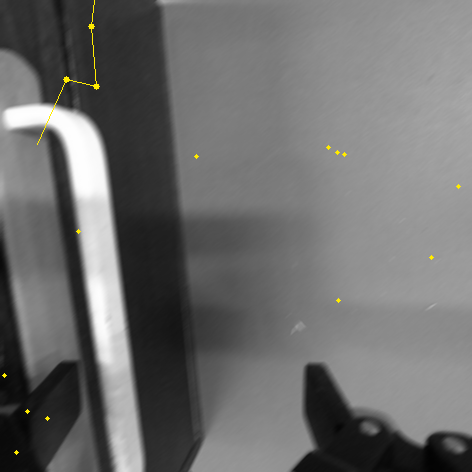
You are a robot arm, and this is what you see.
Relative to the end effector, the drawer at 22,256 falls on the left.
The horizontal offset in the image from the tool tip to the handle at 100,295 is 3 cm to the left.
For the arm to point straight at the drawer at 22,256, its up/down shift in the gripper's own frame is 6 cm up.
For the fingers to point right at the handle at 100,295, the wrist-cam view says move up.
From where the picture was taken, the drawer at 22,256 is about 14 cm away.
